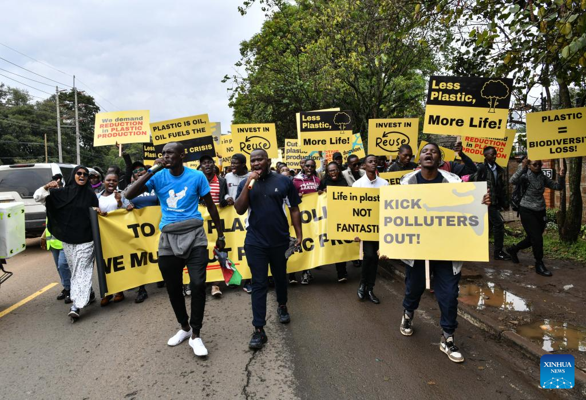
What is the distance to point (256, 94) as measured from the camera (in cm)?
2077

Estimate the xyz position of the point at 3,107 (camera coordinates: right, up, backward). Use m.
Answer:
(-36.05, 11.46, -48.94)

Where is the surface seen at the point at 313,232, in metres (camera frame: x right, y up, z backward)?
(0.33, -0.54, -6.48)

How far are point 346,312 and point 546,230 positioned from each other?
754 cm

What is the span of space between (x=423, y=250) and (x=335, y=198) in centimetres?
195

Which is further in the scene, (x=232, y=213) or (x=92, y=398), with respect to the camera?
(x=232, y=213)

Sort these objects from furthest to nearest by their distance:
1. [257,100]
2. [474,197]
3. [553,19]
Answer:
[257,100] > [553,19] > [474,197]

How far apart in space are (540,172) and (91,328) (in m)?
7.11

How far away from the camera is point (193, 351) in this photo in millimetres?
3900

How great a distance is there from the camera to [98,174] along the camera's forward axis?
8.37 meters

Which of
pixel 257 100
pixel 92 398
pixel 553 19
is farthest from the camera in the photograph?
pixel 257 100

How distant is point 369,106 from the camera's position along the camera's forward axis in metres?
16.7

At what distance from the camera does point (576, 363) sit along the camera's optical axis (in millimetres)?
3477

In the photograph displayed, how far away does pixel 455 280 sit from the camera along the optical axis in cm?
375

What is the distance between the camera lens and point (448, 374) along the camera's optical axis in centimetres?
343

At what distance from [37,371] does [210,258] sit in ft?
8.81

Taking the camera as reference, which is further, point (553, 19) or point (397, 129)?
point (397, 129)

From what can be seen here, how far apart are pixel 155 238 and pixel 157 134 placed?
3190mm

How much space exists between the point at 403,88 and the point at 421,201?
15.3 meters

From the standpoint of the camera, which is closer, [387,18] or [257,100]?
[387,18]

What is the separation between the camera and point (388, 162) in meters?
10.4

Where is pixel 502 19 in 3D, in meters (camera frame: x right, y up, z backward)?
(2.45, 2.12, -4.61)

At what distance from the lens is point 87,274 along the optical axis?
512 cm
